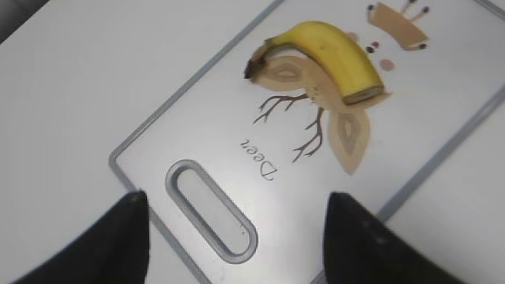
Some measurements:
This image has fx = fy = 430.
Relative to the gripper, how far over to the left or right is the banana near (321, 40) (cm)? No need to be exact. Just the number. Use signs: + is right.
8
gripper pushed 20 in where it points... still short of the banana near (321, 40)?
No.
